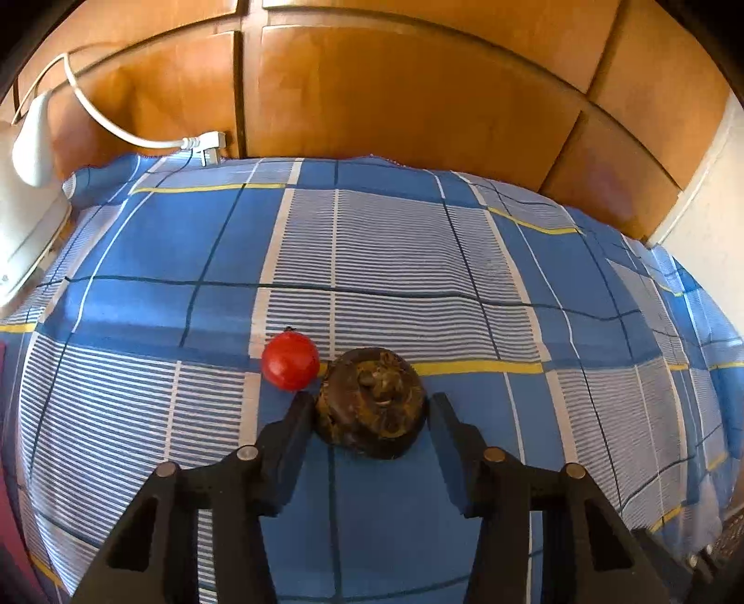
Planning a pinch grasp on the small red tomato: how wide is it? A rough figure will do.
26 millimetres.

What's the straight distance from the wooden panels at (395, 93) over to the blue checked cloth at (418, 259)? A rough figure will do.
191 millimetres.

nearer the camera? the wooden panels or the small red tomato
The small red tomato.

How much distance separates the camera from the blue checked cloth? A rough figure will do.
187 millimetres.

